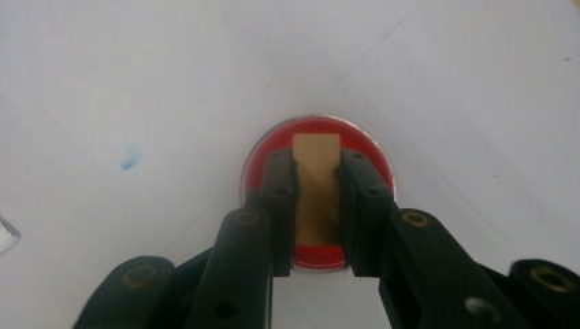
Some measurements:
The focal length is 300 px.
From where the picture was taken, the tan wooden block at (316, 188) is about 3.7 inches away.
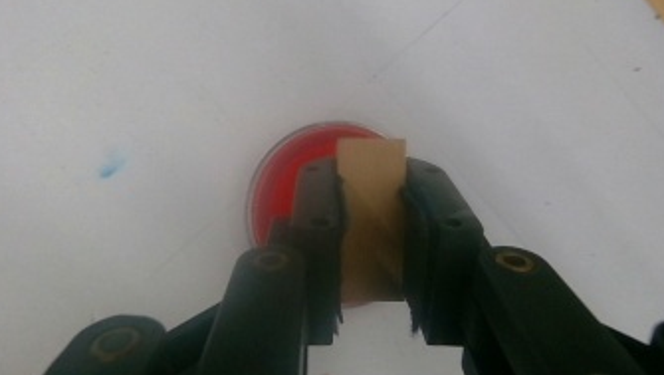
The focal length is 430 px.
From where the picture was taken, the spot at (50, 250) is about 7.0 inches away.
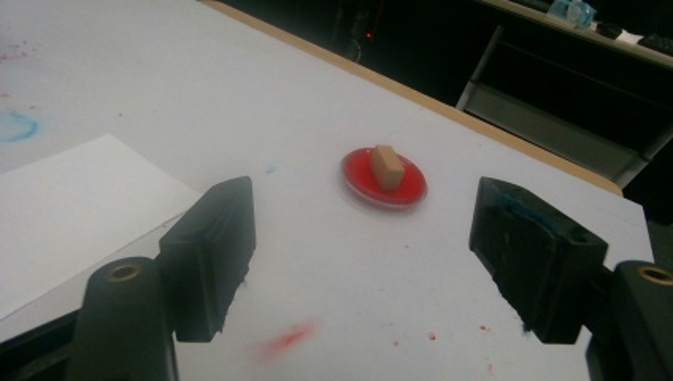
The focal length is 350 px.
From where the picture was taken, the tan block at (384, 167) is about 11.1 inches away.
